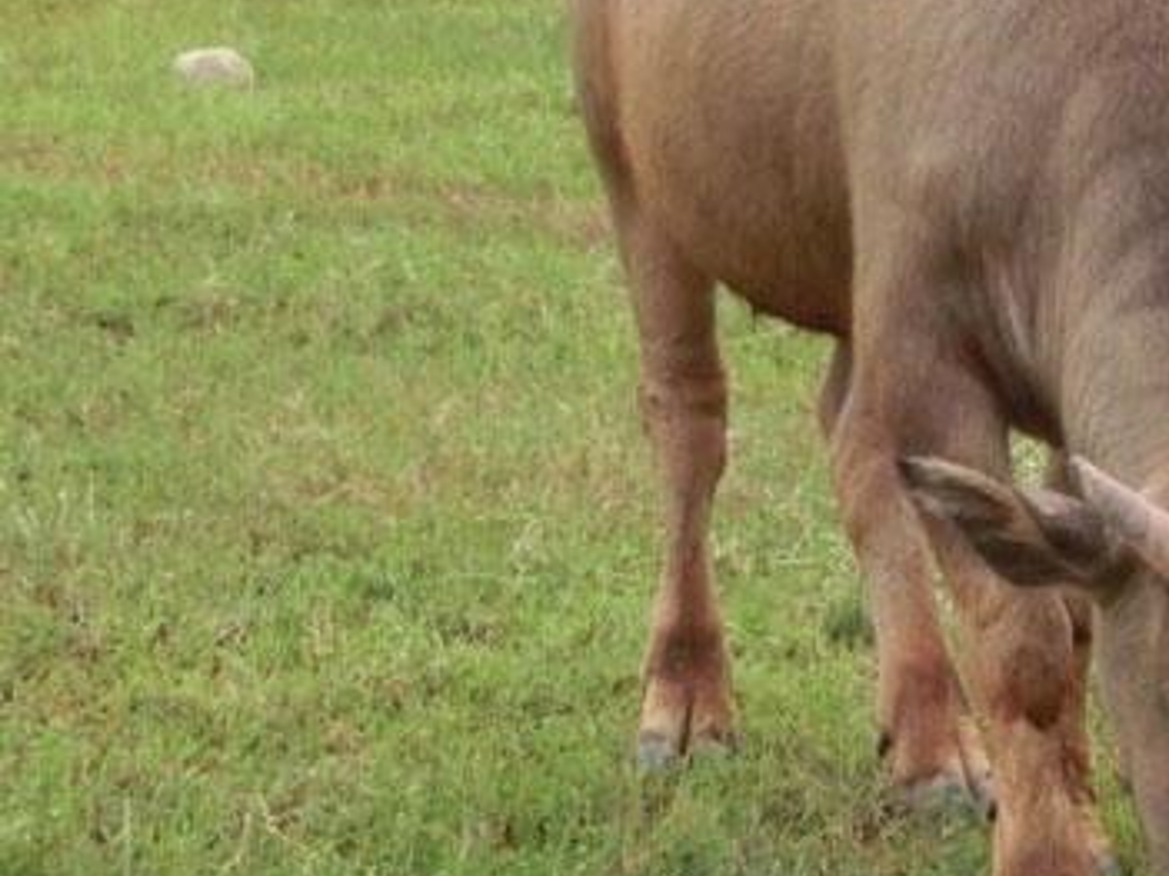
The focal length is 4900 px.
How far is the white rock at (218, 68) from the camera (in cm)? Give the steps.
Edges: (171, 65), (253, 65)
Real span ≈ 31.2 cm
Span in the image = 253 − 171 = 82 px
Distance = focal length × real span / span in the image = 4900 × 31.2 / 82 = 1864.4 cm
